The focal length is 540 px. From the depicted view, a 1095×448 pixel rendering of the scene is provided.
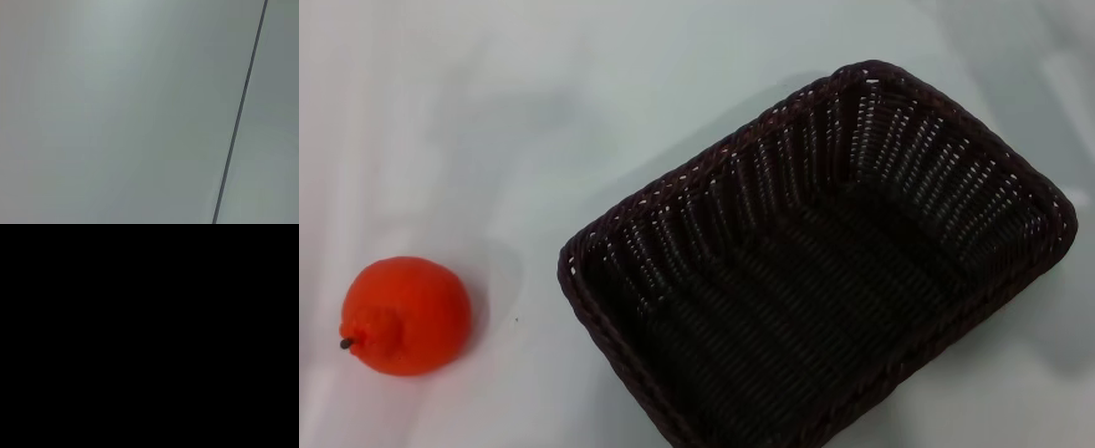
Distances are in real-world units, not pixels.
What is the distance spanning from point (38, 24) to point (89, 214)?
0.261 meters

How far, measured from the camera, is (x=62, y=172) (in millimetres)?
575

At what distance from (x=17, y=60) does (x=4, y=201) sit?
0.184m

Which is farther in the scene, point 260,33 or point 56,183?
point 260,33

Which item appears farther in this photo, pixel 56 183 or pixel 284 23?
pixel 284 23

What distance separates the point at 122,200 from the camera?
0.579m

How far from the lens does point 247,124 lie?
69.3cm

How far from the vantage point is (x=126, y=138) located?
626mm

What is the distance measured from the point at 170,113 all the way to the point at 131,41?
11.6cm

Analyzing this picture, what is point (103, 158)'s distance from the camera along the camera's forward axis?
601 millimetres

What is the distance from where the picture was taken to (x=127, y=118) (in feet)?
2.107

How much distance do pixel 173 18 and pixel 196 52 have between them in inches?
2.50

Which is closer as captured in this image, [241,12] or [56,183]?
[56,183]

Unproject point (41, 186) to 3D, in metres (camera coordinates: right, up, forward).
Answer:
(-0.113, -0.078, 0.559)

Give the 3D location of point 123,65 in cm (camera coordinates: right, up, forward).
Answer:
(-3.3, 5.9, 68.8)

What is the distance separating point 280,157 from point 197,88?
0.444 feet

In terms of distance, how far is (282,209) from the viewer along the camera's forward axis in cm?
63.6

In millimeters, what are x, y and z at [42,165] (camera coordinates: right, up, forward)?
(-114, -57, 573)

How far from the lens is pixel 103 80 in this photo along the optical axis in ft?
2.179

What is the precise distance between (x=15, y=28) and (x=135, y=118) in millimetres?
184

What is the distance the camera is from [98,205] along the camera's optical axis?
1.858 ft
